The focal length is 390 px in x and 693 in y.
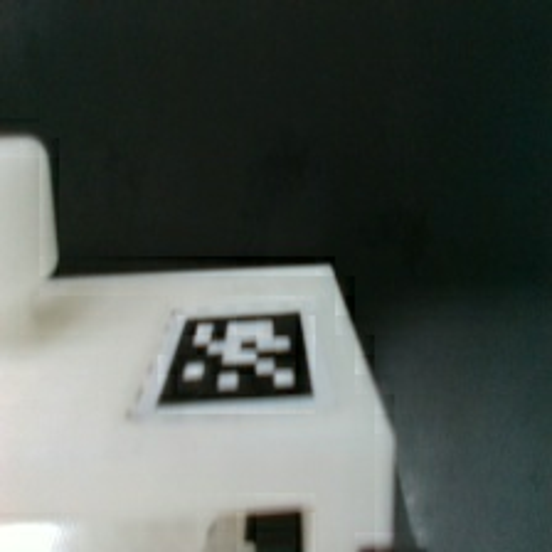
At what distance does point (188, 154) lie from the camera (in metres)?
0.084

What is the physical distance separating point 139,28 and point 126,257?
0.092ft

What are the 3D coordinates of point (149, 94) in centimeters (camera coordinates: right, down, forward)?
(-2.8, -2.1, 8.3)

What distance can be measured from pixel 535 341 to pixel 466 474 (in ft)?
0.078

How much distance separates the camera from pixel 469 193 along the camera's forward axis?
86 mm

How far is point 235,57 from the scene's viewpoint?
0.082m

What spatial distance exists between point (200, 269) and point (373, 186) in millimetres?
40

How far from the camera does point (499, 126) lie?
0.275 ft

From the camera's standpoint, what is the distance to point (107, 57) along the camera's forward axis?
0.082m

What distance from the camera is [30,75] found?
82 millimetres

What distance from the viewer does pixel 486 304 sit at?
0.293 feet

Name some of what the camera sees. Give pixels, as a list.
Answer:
- tag [240,353]

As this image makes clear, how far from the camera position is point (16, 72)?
0.269ft

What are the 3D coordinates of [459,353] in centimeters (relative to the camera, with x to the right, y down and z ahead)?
(4.2, 1.1, 9.1)
